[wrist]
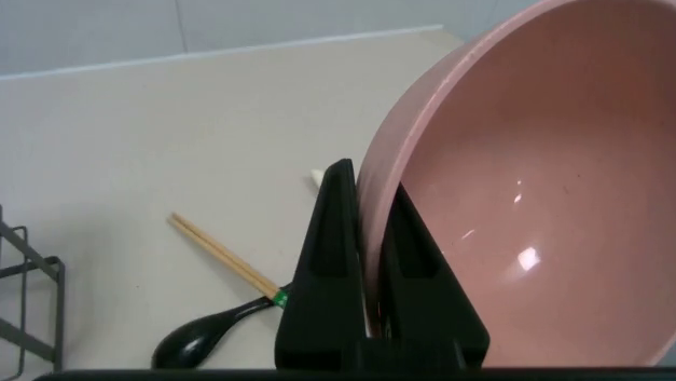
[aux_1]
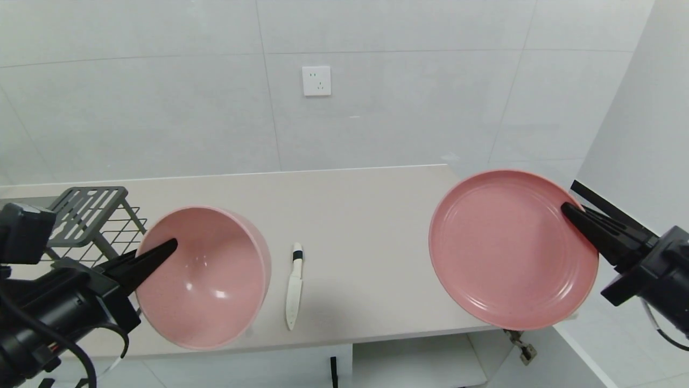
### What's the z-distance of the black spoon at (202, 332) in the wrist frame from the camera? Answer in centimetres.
29.9cm.

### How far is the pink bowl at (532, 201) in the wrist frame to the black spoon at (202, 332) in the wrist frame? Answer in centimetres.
27.2cm.

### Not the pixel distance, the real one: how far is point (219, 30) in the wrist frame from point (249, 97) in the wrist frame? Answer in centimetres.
16.9cm.

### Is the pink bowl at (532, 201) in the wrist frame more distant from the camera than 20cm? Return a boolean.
False

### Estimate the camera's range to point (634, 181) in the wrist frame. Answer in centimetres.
15.0cm.

